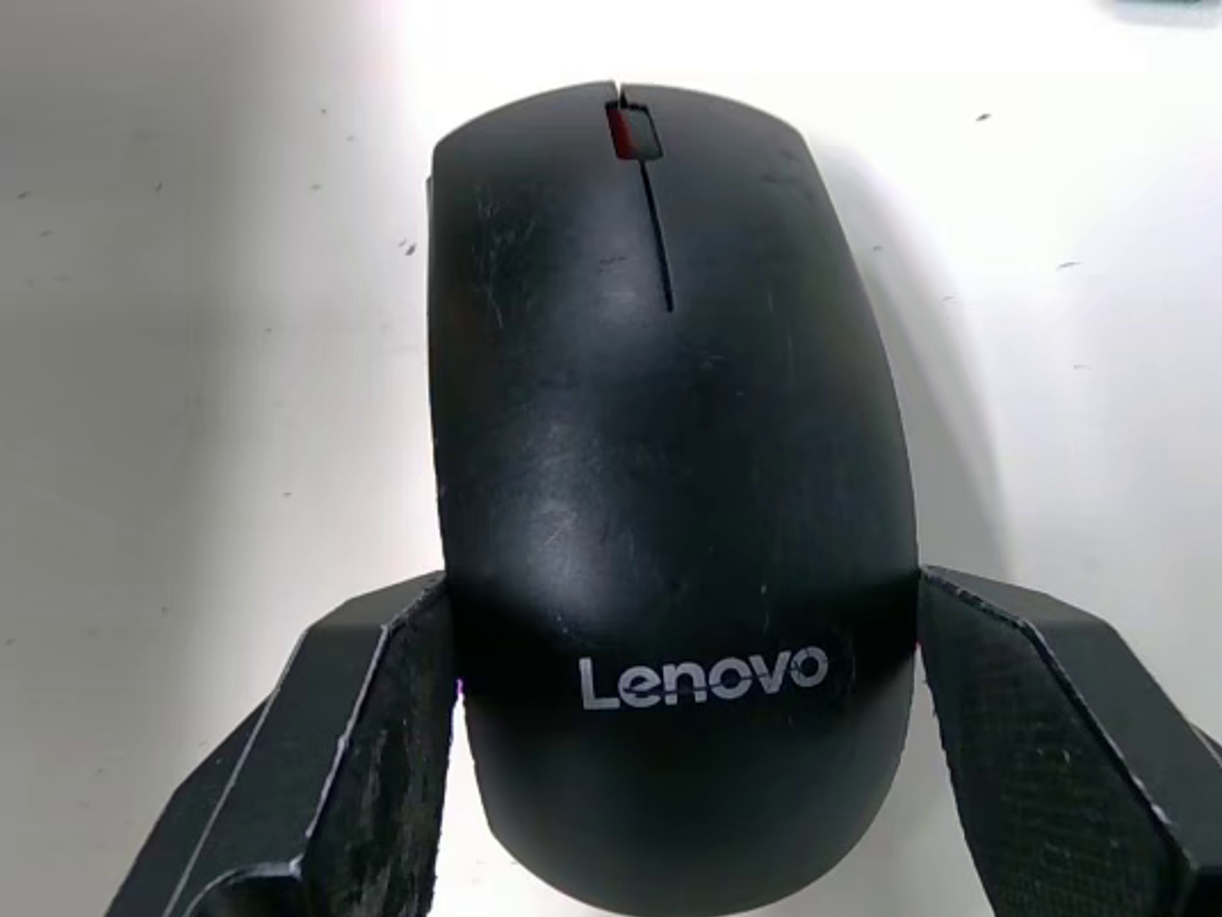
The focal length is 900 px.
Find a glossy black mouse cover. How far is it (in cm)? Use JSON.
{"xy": [678, 496], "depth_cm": 8.9}
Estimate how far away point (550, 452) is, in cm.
9.1
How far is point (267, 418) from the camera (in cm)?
13.5
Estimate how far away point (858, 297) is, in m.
0.112
